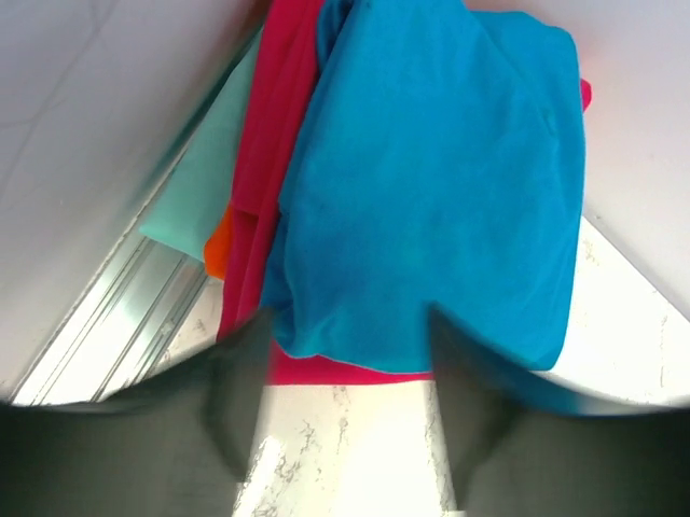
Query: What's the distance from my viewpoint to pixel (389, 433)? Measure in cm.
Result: Approximately 32.3 cm
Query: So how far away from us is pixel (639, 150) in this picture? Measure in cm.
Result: Approximately 35.1 cm
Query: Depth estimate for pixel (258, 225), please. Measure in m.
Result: Approximately 0.204 m
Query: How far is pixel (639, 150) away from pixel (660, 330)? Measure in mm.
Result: Approximately 266 mm
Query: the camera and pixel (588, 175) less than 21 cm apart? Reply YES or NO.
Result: NO
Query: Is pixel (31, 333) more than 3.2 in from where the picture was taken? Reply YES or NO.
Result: YES
